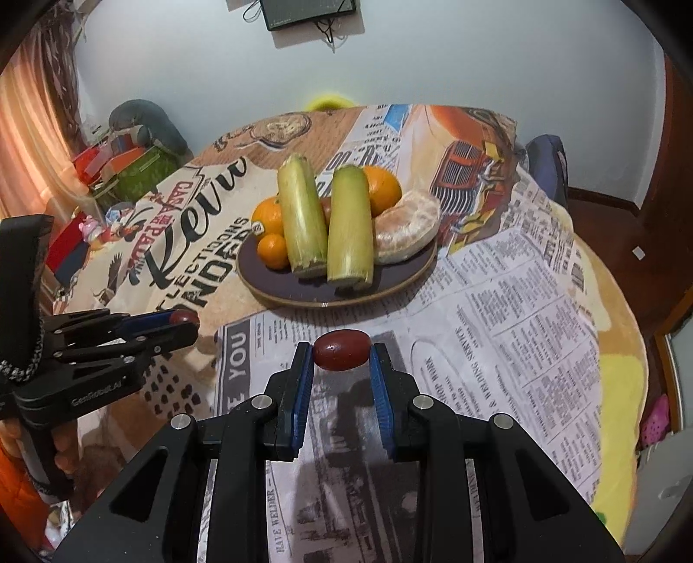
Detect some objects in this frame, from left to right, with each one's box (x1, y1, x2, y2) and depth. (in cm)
- green box: [114, 146, 179, 203]; 110.8 cm
- dark round plate: [237, 234, 437, 307]; 22.6 cm
- orange fruit: [251, 196, 283, 240]; 25.0 cm
- orange fruit: [257, 233, 289, 270]; 23.5 cm
- green sugarcane piece: [277, 154, 327, 278]; 21.3 cm
- green sugarcane piece: [327, 165, 374, 290]; 19.2 cm
- orange fruit: [363, 166, 402, 217]; 25.9 cm
- peeled citrus fruit: [373, 190, 441, 264]; 22.0 cm

